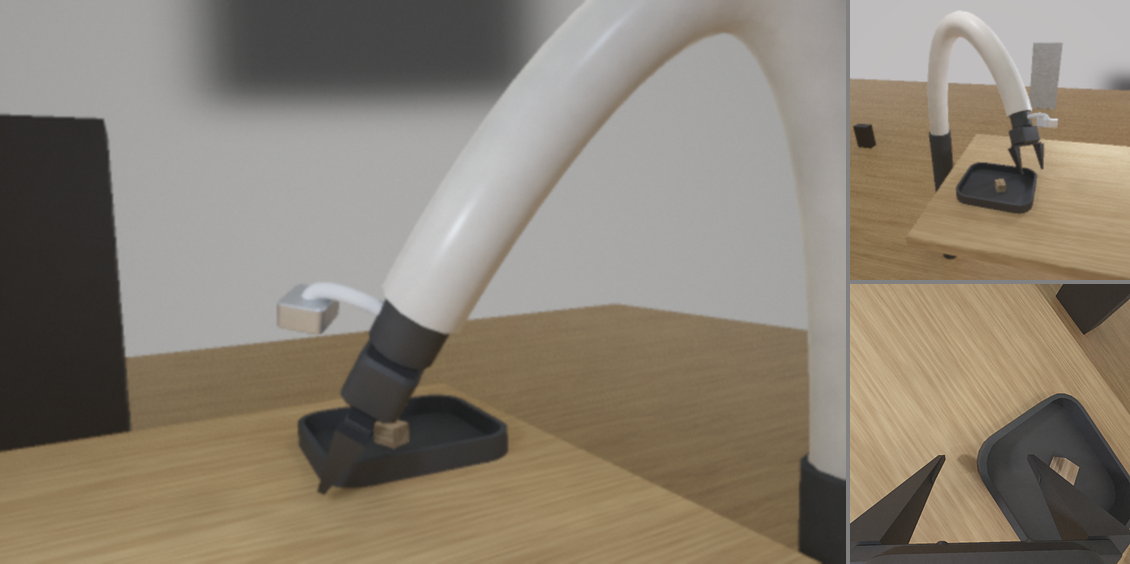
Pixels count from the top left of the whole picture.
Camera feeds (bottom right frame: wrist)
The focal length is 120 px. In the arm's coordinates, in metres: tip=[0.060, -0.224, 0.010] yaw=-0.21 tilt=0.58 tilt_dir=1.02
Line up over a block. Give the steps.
Block: at (1065, 468)
Where the gripper would land: (982, 455)
Error right in the image: about 0.102 m
Error up in the image: about -0.017 m
Image right, in the arm's axes = (cos(yaw), sin(yaw)) = (cos(-0.21), sin(-0.21)) = (0.978, -0.208)
Image up, in the arm's axes = (-sin(yaw), cos(yaw)) = (0.208, 0.978)
Move = error right * image right + error up * image up = 0.102 * (0.978, -0.208) + (-0.017) * (0.208, 0.978) = (0.096, -0.038) m
Goal = tip + move = (0.060, -0.224) + (0.096, -0.038) = (0.156, -0.262) m
Length of the move = sqrt(0.096^2 + (-0.038)^2) = 0.103 m
Lined up already (within 0.02 m)? 0.103 >= 0.02, so no
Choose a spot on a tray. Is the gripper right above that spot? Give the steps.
Tray: at (1048, 442)
Where the gripper would land: (982, 455)
Error right in the image: about 0.099 m
Error up in the image: about 0.017 m
Image right, in the arm's axes = (cos(yaw), sin(yaw)) = (cos(-0.21), sin(-0.21)) = (0.978, -0.208)
Image up, in the arm's axes = (-sin(yaw), cos(yaw)) = (0.208, 0.978)
Move = error right * image right + error up * image up = 0.099 * (0.978, -0.208) + 0.017 * (0.208, 0.978) = (0.100, -0.004) m
Goal = tip + move = (0.060, -0.224) + (0.100, -0.004) = (0.160, -0.228) m
Length of the move = sqrt(0.100^2 + (-0.004)^2) = 0.100 m
Lined up (within 0.02 m)? 0.100 >= 0.02, so no
